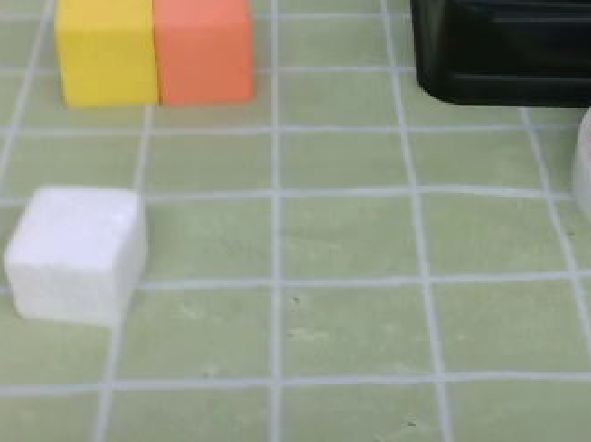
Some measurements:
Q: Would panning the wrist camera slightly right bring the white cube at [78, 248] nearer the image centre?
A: No
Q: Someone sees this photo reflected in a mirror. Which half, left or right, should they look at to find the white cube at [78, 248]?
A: Right
